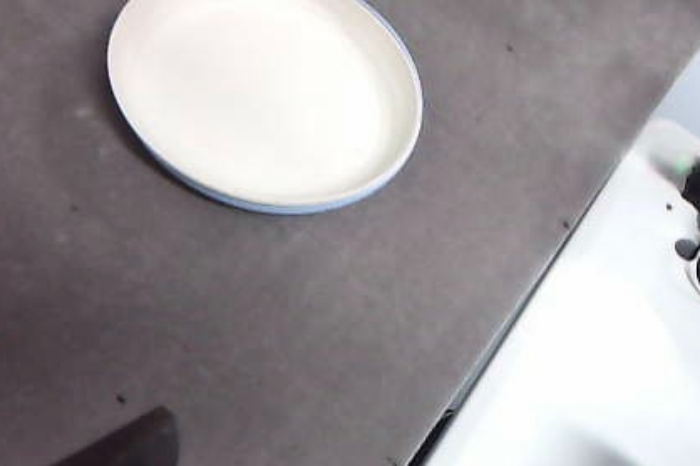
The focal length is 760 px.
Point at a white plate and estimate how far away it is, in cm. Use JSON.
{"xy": [260, 81], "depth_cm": 53.3}
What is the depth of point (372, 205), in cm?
52.8
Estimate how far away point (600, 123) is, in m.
0.62
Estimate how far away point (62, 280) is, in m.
0.44
